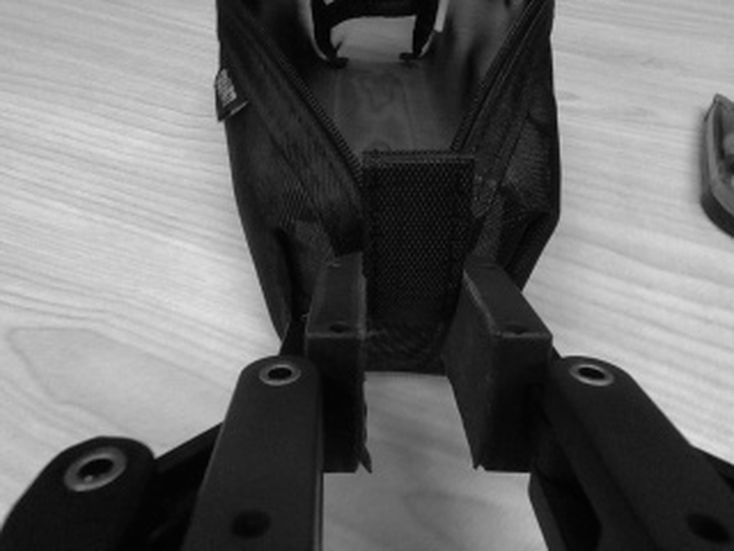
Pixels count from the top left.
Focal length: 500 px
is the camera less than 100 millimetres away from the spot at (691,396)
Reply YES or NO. NO
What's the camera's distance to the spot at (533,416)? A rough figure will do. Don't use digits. seventy-seven millimetres
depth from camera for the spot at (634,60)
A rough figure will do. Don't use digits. two hundred ninety millimetres
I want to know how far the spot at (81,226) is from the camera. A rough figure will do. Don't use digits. one hundred eighty-three millimetres
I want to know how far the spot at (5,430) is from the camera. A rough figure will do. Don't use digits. one hundred thirty-one millimetres
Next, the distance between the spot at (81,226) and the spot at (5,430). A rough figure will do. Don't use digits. eighty millimetres
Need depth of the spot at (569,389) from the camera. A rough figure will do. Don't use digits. sixty-eight millimetres
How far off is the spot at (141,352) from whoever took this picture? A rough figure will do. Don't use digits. one hundred forty-nine millimetres
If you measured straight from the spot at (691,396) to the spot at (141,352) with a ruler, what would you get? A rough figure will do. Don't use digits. one hundred sixty-five millimetres
